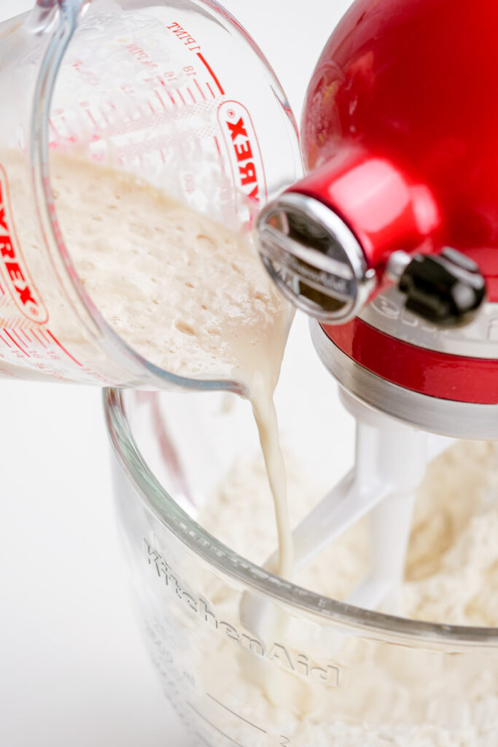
Say whether the white beater attachment @ <375, 499> is located less than 30 centimetres from the camera that shot this. Write 1 for yes and 0 for no.
0
Tell me how far into the scene the point at <310, 630> sits, measured from the camera. Answer in cm. Round it. Just the number.
43
depth of the point at <4, 421>
Answer in cm. Round it. Just the number.
68
Check whether the distance from the camera to the point at <395, 330> is below 70 centimetres. Write 1 for yes and 0 for no.
1
So how far away from us is the point at <254, 62> in this picture (cm)? Round it. Just the number.
48
